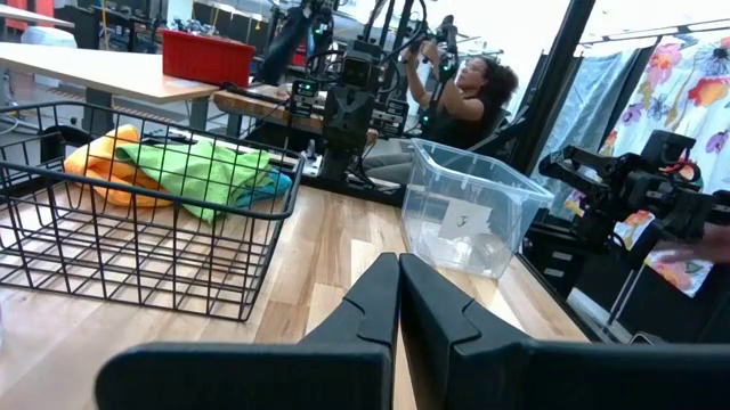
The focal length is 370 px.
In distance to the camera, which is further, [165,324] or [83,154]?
[83,154]

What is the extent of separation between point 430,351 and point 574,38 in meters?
0.81

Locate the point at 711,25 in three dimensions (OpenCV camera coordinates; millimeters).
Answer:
(2151, -1147, 2296)

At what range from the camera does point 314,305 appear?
0.40 metres

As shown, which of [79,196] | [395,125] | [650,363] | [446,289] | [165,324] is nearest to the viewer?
[650,363]

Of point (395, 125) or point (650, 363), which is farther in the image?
point (395, 125)

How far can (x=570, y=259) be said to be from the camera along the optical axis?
83.7 centimetres

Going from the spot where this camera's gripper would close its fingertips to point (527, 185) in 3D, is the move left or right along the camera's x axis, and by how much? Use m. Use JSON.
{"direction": "right", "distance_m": 0.235}

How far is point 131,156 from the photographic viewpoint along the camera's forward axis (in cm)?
47.8

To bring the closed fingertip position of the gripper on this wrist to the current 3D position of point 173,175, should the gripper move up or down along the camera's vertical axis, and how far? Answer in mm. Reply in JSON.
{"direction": "up", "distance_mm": 64}

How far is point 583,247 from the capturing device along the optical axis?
831 mm

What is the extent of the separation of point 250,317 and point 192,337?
5.6 centimetres

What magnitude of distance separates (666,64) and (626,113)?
15.15 inches

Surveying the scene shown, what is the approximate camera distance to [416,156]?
599 millimetres

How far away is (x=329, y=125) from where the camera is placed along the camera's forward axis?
66.5 centimetres

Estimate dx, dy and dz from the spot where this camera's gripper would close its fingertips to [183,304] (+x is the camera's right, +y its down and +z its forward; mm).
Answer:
(-183, 71, 234)

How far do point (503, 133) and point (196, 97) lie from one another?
132.6cm

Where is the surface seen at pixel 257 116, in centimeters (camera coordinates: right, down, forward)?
(-50.6, -42.2, 169.0)

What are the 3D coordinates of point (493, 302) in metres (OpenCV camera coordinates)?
(0.171, 0.128, 0.501)

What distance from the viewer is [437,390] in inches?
2.75

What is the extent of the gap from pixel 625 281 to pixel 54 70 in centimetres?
324.5

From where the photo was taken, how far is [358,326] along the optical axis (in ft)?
0.21

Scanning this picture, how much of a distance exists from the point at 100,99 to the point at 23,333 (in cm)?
141.9

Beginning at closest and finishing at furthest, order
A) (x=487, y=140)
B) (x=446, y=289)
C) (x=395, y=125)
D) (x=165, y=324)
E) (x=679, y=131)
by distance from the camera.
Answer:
(x=446, y=289)
(x=165, y=324)
(x=395, y=125)
(x=487, y=140)
(x=679, y=131)

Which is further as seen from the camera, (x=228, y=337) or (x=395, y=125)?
(x=395, y=125)

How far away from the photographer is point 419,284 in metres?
0.08

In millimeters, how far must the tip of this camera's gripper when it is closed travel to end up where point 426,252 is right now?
462
